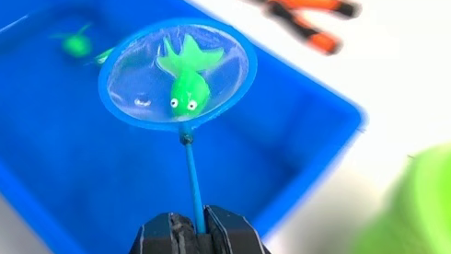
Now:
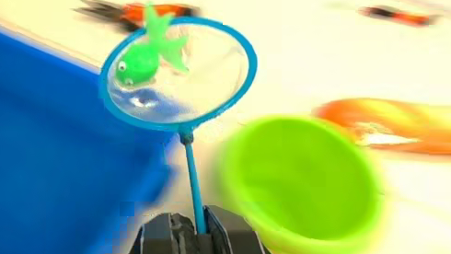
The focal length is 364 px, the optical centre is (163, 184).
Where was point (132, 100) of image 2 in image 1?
moved
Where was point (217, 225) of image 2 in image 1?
on the gripper
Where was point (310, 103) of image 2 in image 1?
out of view
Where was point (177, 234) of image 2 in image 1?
on the gripper
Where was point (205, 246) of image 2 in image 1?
on the gripper
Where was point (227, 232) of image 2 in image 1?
on the gripper
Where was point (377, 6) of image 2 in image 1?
out of view
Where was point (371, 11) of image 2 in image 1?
out of view
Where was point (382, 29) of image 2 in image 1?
out of view
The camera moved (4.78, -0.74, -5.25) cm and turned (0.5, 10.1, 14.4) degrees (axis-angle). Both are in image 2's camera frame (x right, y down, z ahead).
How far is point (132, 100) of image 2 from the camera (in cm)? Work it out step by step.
Match in image 1: it moved, so can't triangulate
Depth ≈ 17.6 cm
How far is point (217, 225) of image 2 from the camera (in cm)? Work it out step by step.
Match in image 1: it moves with the camera, so can't triangulate
Depth ≈ 8.0 cm
